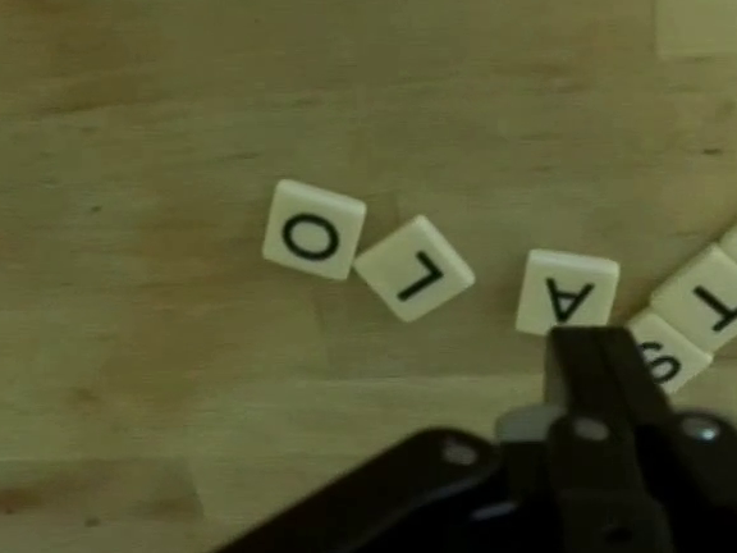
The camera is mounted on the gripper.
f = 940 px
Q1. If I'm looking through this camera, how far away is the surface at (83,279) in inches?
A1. 8.4 in

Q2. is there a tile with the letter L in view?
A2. Yes, there's a tile marked L.

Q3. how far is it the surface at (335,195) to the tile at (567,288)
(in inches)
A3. 2.0 in

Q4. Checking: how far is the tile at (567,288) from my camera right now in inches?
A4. 7.5 in

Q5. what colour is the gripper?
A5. The gripper is black.

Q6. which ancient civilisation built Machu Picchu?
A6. the Inca

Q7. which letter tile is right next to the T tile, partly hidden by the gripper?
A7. the S tile

